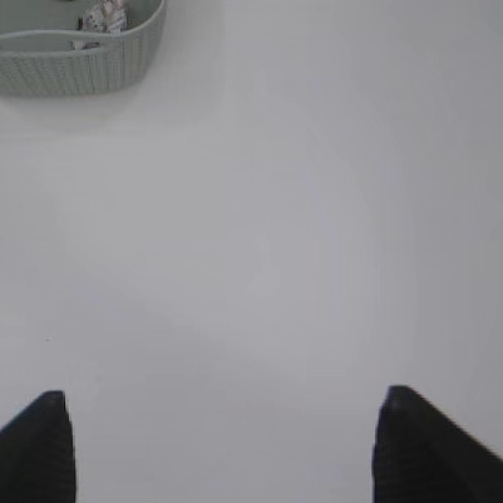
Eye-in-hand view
Q: Give the two-axis move, ignoring depth, that centers the gripper on the basket at column 39, row 57. (in centimeters)
A: 10.4 left, 4.0 up
Q: Tell me whether the jaws would still fall short of the basket at column 39, row 57 once pushed 10 centimeters along their axis. Return a boolean.
A: True
